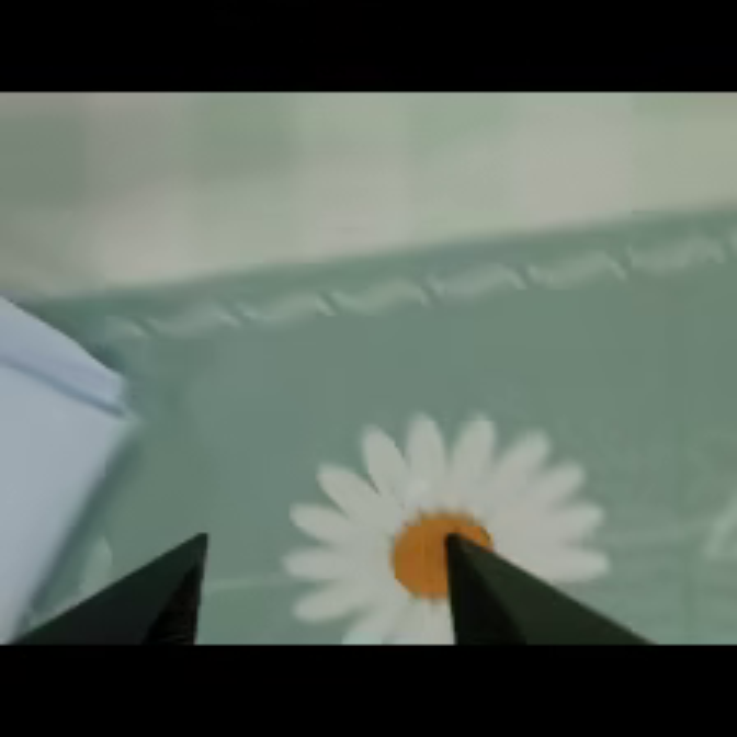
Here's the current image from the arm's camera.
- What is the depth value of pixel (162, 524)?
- About 0.292m.
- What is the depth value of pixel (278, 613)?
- About 0.292m.
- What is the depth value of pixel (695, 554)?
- About 0.275m.
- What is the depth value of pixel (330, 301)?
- About 0.279m.
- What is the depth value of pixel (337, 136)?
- About 0.277m.
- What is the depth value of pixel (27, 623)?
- About 0.302m.
